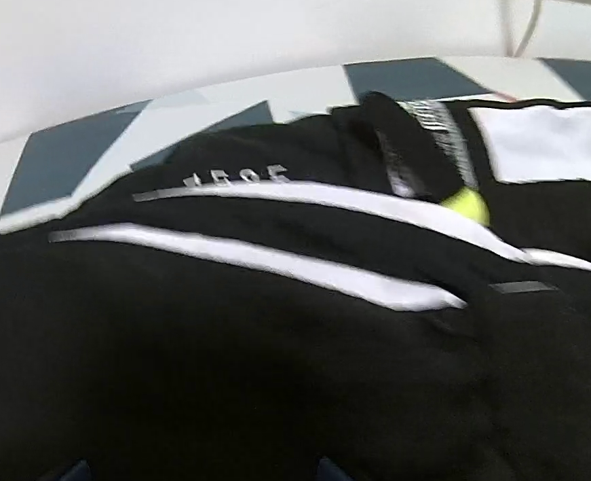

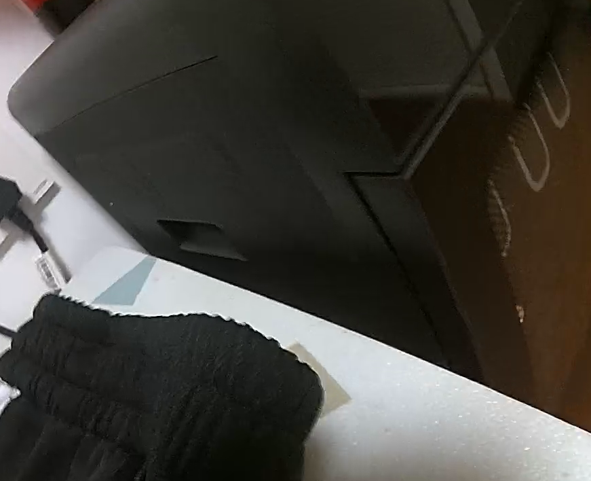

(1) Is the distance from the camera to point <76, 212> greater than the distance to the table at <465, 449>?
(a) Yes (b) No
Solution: a
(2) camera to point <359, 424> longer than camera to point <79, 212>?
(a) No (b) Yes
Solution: a
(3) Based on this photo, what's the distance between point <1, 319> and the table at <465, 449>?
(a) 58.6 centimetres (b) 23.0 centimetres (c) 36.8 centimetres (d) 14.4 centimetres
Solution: c
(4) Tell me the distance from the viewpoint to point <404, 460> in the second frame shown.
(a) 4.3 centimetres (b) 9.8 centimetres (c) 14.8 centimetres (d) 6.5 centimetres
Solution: c
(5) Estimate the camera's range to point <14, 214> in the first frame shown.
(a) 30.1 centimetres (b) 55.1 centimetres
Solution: a
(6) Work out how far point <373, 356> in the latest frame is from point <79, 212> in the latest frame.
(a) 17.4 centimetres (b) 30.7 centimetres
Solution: b
